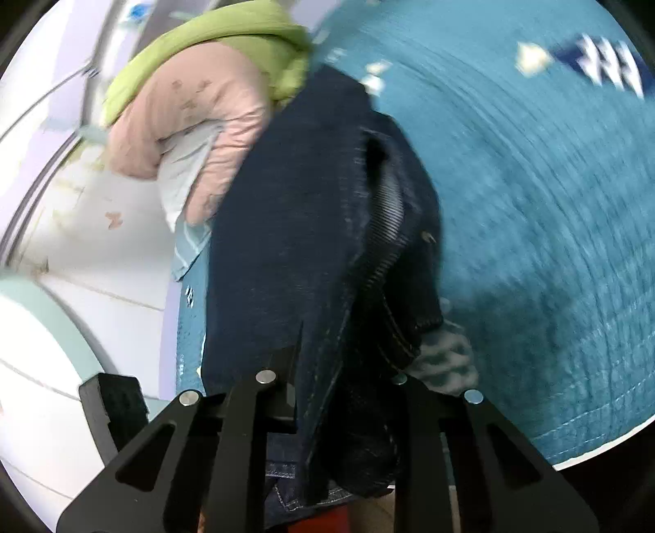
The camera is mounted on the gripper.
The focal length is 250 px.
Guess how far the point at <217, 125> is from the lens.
18.5 inches from the camera.
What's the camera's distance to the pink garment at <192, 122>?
17.7 inches.
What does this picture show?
A black gripper is at a dark denim garment on a teal quilted cover, with pink and lime green fabric items bundled nearby.
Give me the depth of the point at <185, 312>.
Around 28.6 inches.
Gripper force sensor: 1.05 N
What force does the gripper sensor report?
1.05 N
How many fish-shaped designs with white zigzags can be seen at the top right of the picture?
There is one.
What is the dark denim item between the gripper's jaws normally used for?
Wearing as clothing
